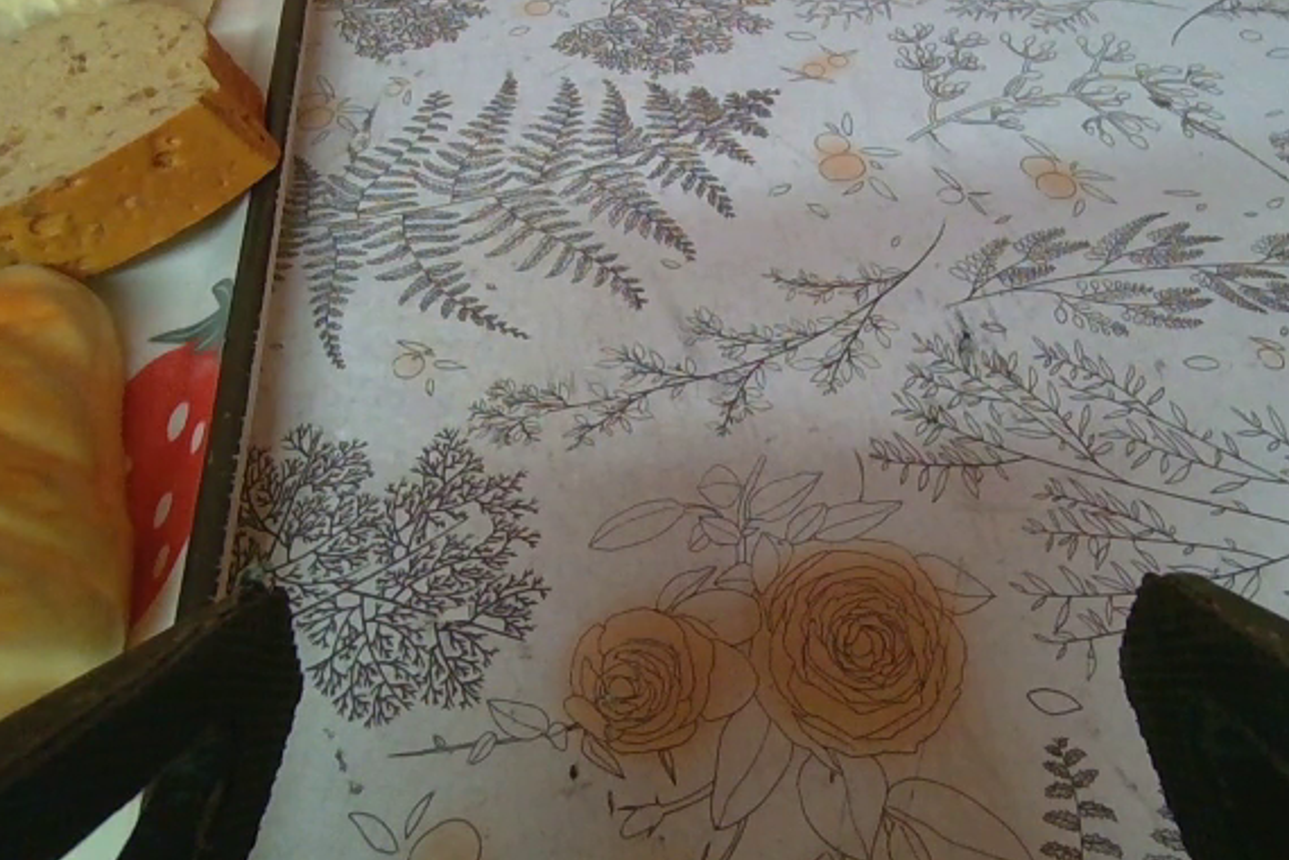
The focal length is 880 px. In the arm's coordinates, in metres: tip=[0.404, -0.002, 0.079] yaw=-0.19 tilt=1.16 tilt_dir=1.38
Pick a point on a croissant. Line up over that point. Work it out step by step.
Croissant: at (50, 537)
Going straight down, the gripper lands at: (718, 782)
Gap right in the picture: about -0.110 m
Gap up in the picture: about 0.031 m
Picture right, in the arm's axes = (cos(yaw), sin(yaw)) = (cos(-0.19), sin(-0.19)) = (0.982, -0.189)
Picture up, in the arm's axes = (-sin(yaw), cos(yaw)) = (0.189, 0.982)
Move = gap right * picture right + gap up * picture up = -0.110 * (0.982, -0.189) + 0.031 * (0.189, 0.982) = (-0.102, 0.051) m
Target = tip + move = (0.404, -0.002) + (-0.102, 0.051) = (0.302, 0.049) m
Length of the move = sqrt((-0.102)^2 + 0.051^2) = 0.114 m
Lined up already (within 0.02 m)? 0.114 >= 0.02, so no
